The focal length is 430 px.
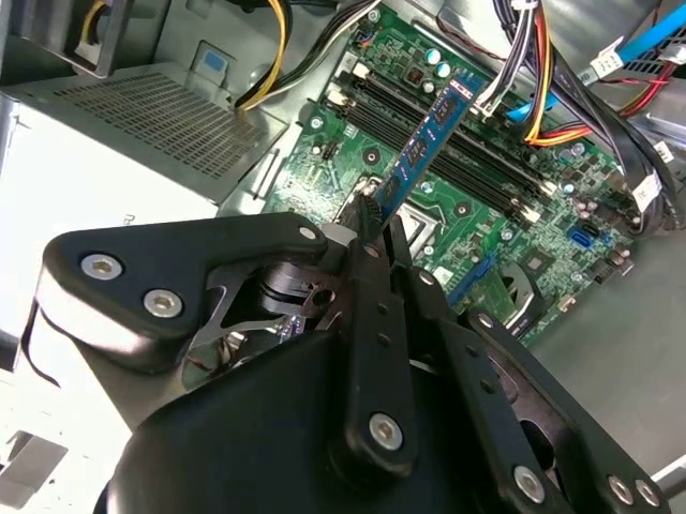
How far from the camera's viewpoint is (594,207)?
0.282 metres

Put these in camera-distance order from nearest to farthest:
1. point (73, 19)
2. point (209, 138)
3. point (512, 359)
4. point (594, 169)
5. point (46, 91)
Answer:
point (512, 359) < point (73, 19) < point (46, 91) < point (209, 138) < point (594, 169)

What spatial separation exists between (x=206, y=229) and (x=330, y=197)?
0.698 ft

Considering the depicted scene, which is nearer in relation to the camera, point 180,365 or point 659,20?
point 180,365

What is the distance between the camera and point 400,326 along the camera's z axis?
0.094 metres

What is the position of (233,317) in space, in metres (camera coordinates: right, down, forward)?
(-0.027, 0.016, 0.106)

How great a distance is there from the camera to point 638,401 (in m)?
0.242

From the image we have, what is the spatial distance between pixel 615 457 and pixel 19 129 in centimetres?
20.4

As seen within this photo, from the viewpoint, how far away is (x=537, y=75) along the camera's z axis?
21.5 centimetres

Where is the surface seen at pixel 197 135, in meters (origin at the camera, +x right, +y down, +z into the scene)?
(-0.069, -0.057, 0.203)

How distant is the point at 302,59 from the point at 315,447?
26.0 centimetres

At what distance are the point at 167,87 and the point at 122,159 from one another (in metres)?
0.101

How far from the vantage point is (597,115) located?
0.206 m

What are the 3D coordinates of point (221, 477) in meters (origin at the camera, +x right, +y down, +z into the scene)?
(-0.016, 0.029, 0.055)

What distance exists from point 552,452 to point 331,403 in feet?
0.189

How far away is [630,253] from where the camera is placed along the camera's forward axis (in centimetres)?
30.2

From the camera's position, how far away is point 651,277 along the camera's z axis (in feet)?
0.922

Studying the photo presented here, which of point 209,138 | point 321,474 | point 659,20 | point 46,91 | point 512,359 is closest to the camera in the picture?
point 321,474

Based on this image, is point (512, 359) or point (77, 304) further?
point (512, 359)

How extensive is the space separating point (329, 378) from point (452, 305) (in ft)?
0.856

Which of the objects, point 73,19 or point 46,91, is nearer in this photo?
point 73,19

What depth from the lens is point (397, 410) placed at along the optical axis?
0.231 feet

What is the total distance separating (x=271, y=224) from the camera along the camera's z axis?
0.111m
